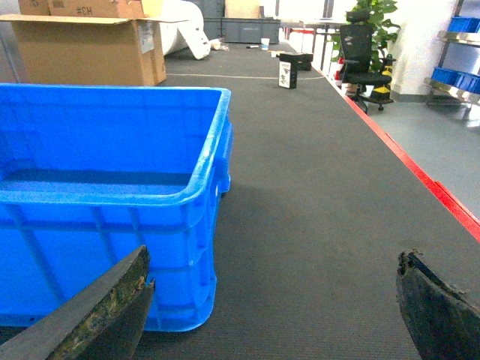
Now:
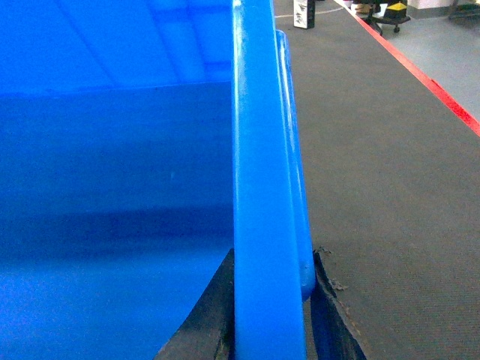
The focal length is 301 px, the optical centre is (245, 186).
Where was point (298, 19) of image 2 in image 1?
[282, 80]
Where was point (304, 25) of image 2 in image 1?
[287, 85]
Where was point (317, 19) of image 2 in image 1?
[299, 83]
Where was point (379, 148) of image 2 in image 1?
[328, 176]
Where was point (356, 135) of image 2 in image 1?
[311, 165]
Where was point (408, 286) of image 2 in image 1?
[325, 275]
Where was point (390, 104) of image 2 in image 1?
[346, 147]
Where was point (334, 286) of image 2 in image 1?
on the gripper
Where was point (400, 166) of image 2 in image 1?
[342, 190]
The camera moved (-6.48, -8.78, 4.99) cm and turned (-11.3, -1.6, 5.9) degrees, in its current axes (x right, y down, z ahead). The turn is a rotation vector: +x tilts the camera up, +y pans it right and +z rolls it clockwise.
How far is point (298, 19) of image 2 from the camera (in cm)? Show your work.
Match in image 1: (282, 80)
Lens distortion: small
Corrected for the turn = (282, 80) rotated by (11.3, 1.6, -5.9) degrees = (279, 3)
Shift in x = 279 - 298 = -19 px
Pixels from centre = 279 - 245 = 34 px
Depth = (focal length × move right - pixels from centre × move ahead) / shift = (301 × (-6.48) - 34 × 4.99) / (-19) = (-1950.48 - 169.66) / (-19) = -2120.14 / (-19) = 111.6 cm
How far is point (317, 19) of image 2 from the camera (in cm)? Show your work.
Match in image 1: (299, 83)
Lens distortion: small
Corrected for the turn = (299, 83) rotated by (11.3, 1.6, -5.9) degrees = (298, 4)
Shift in x = 298 - 317 = -19 px
Pixels from centre = 298 - 245 = 53 px
Depth = (focal length × move right - pixels from centre × move ahead) / shift = (301 × (-6.48) - 53 × 4.99) / (-19) = (-1950.48 - 264.47) / (-19) = -2214.95 / (-19) = 116.6 cm
